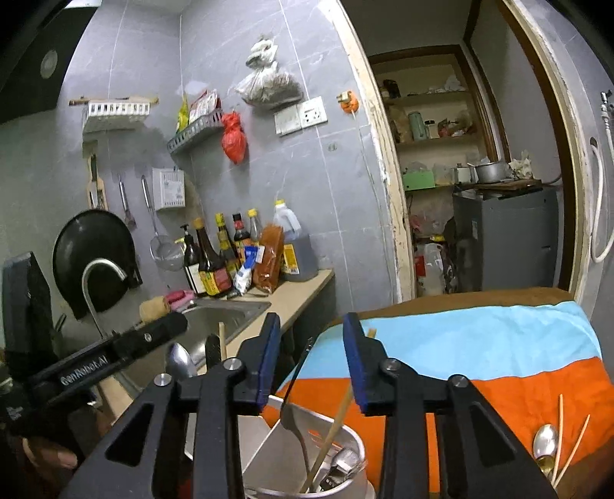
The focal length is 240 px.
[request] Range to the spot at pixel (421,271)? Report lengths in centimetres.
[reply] 148.6 centimetres
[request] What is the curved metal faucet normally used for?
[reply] It is normally used for dispensing water into the sink.
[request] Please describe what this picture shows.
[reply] The picture shows a grey-tiled kitchen with a sink, bottles on a counter, and a table covered in blue and orange, seen beyond a dark gripper positioned over a white utensil holder.
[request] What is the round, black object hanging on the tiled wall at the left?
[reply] It is a cooking pan.
